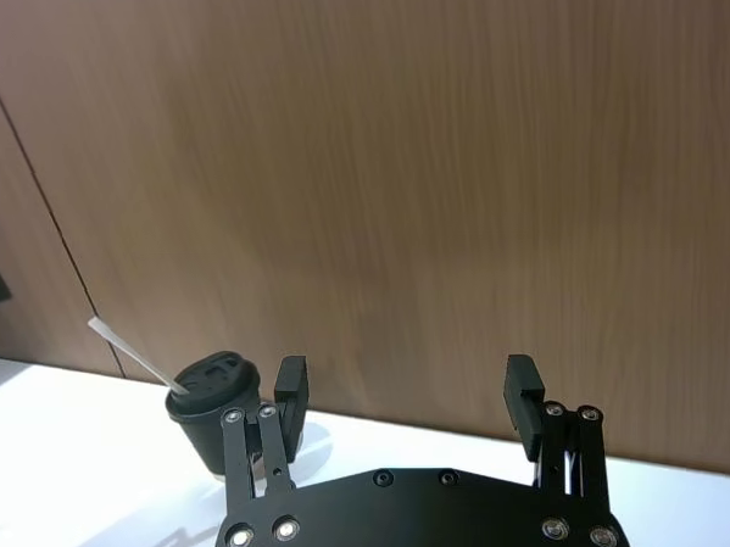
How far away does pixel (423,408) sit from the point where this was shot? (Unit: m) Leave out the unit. 0.491
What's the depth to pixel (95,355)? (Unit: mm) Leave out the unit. 703
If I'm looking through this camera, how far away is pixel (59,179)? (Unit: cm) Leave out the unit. 54.7
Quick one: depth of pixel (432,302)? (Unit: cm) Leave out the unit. 42.2
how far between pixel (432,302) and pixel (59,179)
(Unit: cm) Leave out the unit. 44.6
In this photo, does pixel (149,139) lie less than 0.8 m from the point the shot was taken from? Yes.
